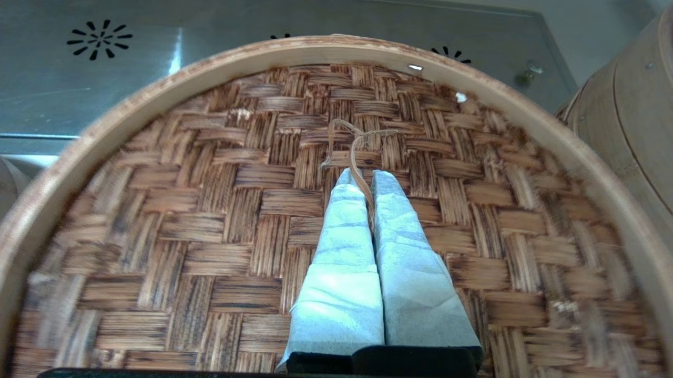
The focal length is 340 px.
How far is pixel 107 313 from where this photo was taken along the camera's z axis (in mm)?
128

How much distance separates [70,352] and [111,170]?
7.6 centimetres

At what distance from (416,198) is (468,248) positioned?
0.033 m

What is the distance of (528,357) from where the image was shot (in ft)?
0.448

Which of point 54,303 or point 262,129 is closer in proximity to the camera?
point 54,303

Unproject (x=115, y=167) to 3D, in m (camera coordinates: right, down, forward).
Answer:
(-0.103, -0.012, 0.158)

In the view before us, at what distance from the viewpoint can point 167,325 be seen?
5.01 inches

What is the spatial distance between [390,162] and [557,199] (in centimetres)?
8.7

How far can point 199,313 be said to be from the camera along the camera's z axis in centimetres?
13.0

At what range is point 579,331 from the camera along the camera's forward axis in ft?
0.456

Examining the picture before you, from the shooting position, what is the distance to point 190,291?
134 millimetres

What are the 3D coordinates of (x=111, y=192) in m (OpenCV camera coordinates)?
(-0.101, 0.000, 0.151)

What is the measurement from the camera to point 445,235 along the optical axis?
158mm

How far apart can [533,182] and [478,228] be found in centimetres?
4.4

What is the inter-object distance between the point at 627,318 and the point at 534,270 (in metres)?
0.039

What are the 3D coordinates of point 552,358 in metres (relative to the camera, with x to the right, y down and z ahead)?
(0.087, 0.067, 0.136)

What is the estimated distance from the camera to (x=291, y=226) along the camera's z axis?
0.152 metres

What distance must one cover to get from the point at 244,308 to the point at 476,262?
0.333ft

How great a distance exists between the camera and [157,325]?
127mm

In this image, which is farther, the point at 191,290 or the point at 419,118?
the point at 419,118
